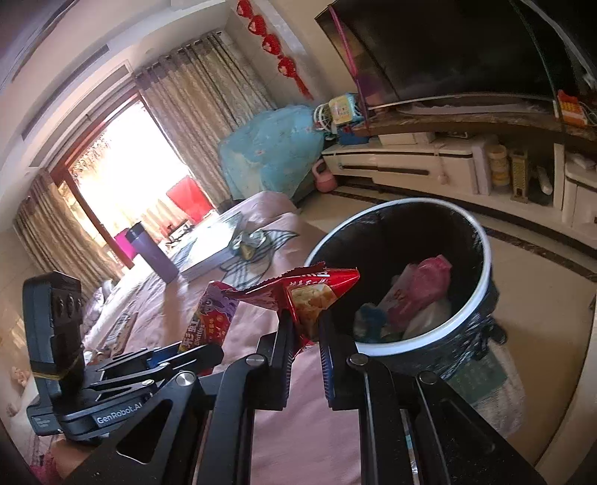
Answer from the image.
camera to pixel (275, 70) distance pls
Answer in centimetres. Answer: 166.0 centimetres
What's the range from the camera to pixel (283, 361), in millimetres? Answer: 81 millimetres
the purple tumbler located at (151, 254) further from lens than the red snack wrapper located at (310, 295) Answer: yes
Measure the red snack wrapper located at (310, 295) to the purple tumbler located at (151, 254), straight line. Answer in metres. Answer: 0.575 metres
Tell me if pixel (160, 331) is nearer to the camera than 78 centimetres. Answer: yes
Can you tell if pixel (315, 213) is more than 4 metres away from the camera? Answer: no
